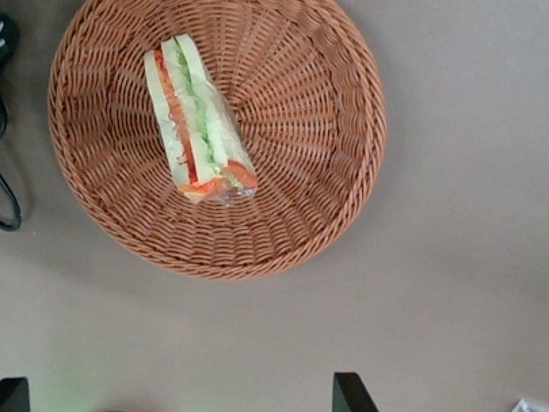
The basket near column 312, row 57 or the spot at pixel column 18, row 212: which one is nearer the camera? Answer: The basket near column 312, row 57
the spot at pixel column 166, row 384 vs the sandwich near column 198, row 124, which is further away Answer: The spot at pixel column 166, row 384
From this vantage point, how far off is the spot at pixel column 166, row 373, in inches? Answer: 24.9 inches
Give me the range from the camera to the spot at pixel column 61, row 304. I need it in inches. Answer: 23.8 inches
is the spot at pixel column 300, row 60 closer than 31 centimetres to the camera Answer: No
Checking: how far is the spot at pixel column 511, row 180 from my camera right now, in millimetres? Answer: 501 millimetres
